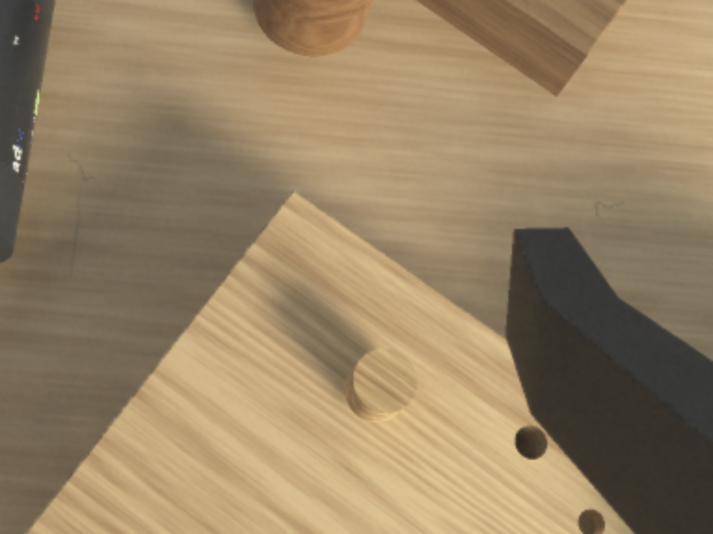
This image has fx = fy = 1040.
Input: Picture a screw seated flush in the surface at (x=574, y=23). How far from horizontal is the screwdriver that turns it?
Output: 90°
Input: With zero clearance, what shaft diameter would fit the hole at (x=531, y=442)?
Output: 7 mm
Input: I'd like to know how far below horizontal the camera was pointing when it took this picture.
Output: 71°
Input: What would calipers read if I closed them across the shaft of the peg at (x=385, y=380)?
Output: 13 mm
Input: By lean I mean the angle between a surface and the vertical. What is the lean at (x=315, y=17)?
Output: 0°
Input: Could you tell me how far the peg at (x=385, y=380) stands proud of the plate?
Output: 12 mm
